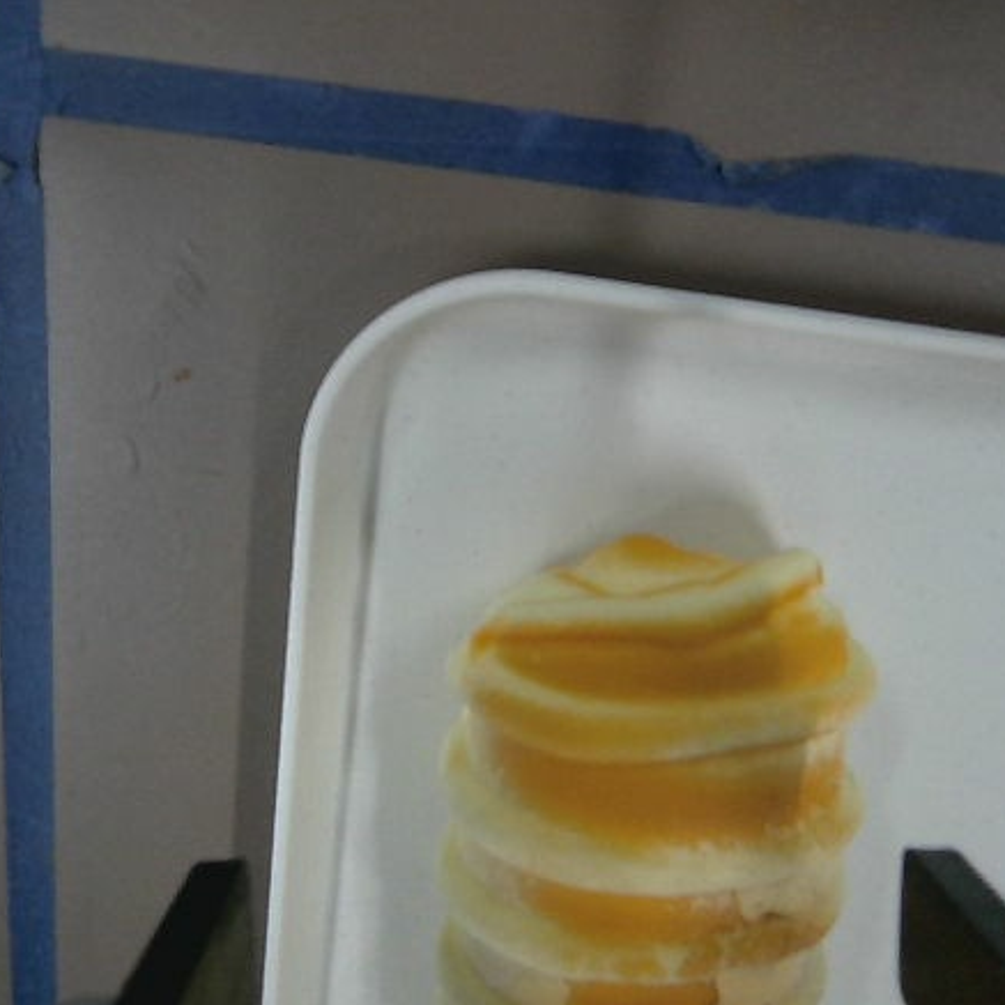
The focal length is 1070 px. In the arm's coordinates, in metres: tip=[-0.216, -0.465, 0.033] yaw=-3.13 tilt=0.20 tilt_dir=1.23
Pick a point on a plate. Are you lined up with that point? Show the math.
Plate: at (1003, 502)
Spot straight below the gripper: (568, 877)
Offset right in the picture ≈ 0.073 m
Offset up in the picture ≈ 0.047 m
Picture right, in the arm's axes = (cos(yaw), sin(yaw)) = (cos(-3.13), sin(-3.13)) = (-1.000, -0.012)
Picture up, in the arm's axes = (-sin(yaw), cos(yaw)) = (0.012, -1.000)
Move = offset right × picture right + offset up × picture up = 0.073 × (-1.000, -0.012) + 0.047 × (0.012, -1.000) = (-0.072, -0.048) m
Goal = tip + move = (-0.216, -0.465) + (-0.072, -0.048) = (-0.288, -0.513) m
Distance to move = √((-0.072)² + (-0.048)²) = 0.087 m
Lined up (within 0.02 m)? 0.087 ≥ 0.02, so no
